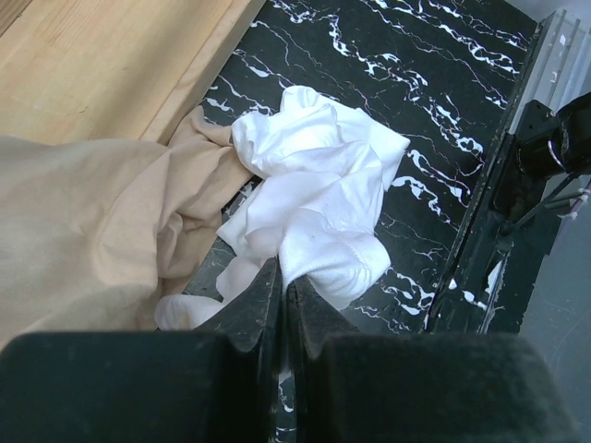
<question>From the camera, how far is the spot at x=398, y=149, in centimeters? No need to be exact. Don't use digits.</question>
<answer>Forty-six centimetres.</answer>
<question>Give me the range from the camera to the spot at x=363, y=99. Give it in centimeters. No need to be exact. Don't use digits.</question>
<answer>Fifty centimetres.</answer>
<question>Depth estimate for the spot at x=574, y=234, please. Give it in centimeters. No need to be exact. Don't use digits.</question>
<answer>Fifty-three centimetres.</answer>
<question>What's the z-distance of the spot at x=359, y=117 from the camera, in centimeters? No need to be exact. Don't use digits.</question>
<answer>Forty-seven centimetres.</answer>
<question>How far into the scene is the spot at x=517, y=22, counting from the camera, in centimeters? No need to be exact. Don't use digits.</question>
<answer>Fifty-eight centimetres.</answer>
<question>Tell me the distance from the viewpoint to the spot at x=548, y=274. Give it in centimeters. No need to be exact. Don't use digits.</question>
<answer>Fifty-one centimetres.</answer>
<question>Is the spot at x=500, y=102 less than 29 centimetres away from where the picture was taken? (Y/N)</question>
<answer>N.</answer>
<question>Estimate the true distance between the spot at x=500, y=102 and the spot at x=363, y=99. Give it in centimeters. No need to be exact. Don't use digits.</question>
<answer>Twenty-three centimetres.</answer>
